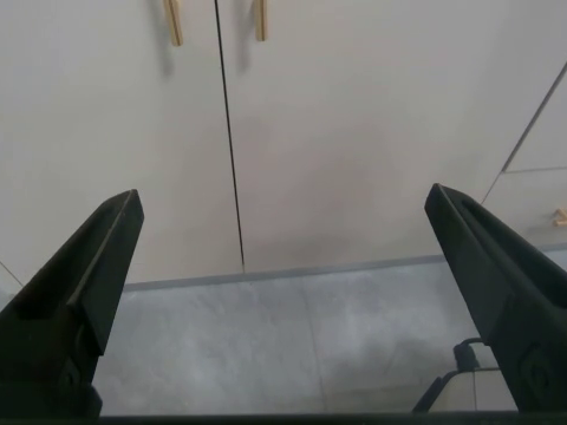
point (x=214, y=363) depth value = 27.1 in
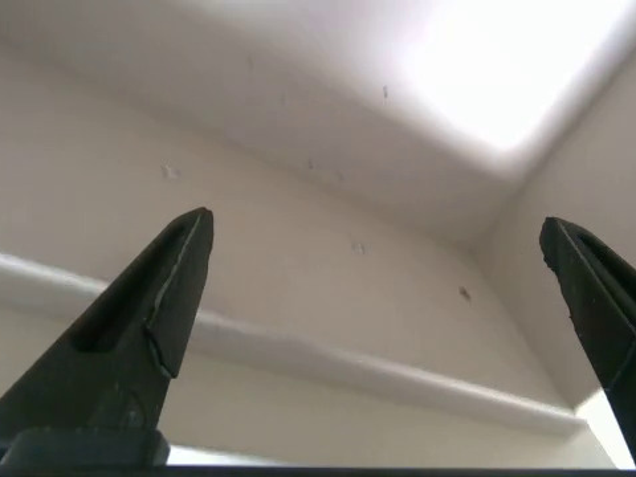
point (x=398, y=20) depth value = 9.2 in
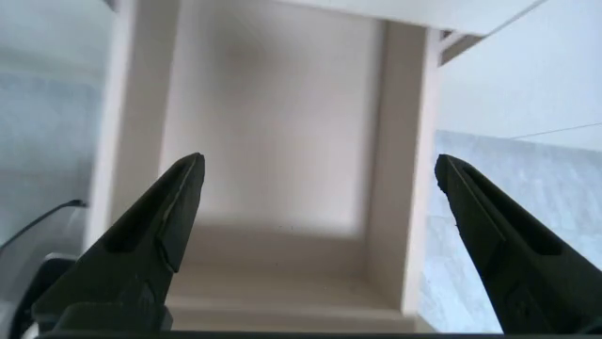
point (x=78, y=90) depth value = 30.4 in
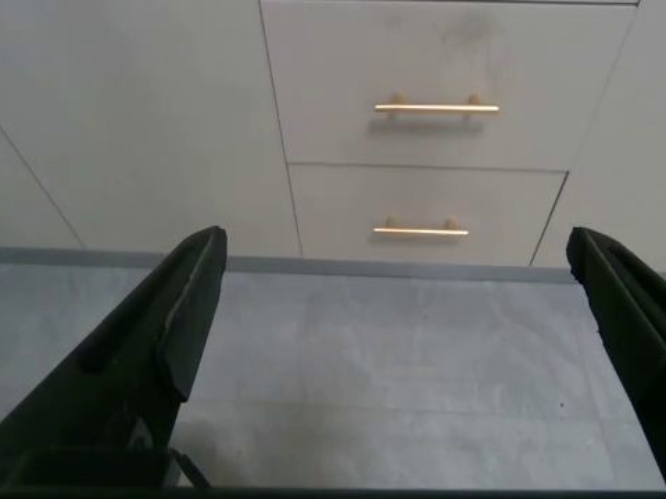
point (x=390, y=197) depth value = 28.3 in
